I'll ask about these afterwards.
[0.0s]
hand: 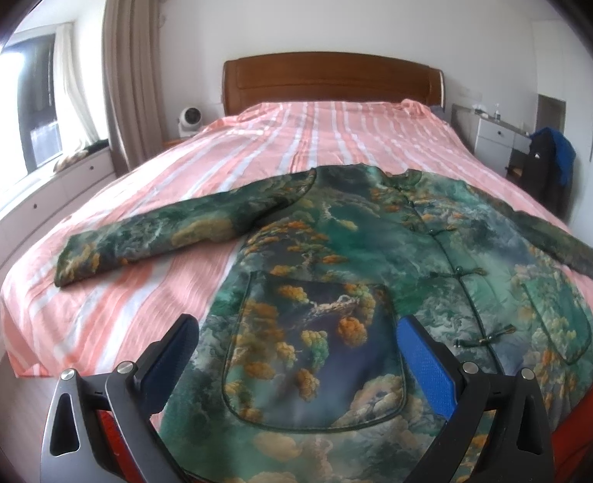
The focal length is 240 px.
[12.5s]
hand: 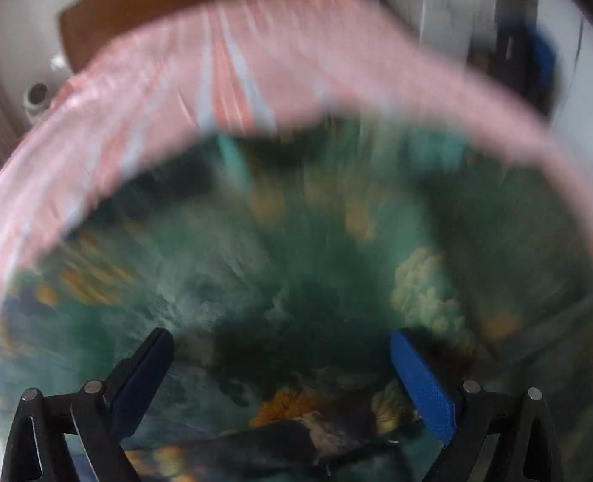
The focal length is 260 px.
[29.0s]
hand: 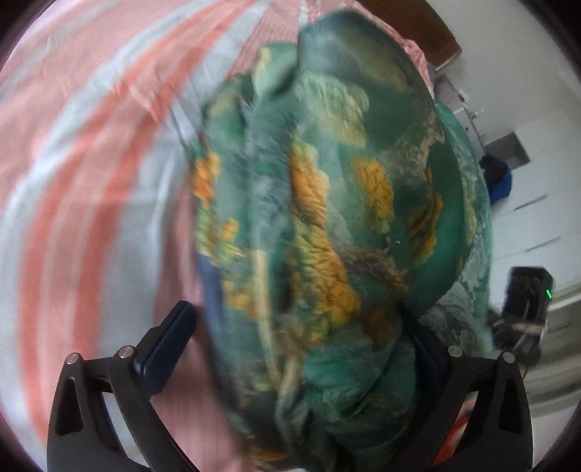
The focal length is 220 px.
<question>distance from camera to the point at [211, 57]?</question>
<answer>roughly 150 millimetres</answer>
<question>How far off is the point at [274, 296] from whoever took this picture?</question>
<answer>roughly 94 millimetres</answer>
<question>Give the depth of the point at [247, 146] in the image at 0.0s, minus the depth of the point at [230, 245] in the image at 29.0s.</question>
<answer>767 millimetres</answer>
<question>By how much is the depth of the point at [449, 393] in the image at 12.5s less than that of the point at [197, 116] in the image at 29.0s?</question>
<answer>80 millimetres</answer>
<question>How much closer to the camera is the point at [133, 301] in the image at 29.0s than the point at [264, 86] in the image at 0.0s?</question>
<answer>1552 millimetres</answer>
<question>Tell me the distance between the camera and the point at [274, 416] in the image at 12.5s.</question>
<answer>roughly 91 millimetres</answer>
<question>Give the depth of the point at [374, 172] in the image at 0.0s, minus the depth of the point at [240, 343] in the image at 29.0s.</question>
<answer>405 millimetres</answer>
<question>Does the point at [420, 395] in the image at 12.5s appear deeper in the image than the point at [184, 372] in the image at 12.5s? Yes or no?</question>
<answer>no</answer>
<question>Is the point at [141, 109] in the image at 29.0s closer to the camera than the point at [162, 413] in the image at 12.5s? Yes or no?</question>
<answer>no</answer>
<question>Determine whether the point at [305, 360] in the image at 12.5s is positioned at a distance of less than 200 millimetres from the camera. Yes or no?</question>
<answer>yes</answer>
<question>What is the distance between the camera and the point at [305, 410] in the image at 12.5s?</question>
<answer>roughly 92 millimetres</answer>
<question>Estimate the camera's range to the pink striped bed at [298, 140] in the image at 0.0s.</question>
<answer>roughly 980 millimetres</answer>
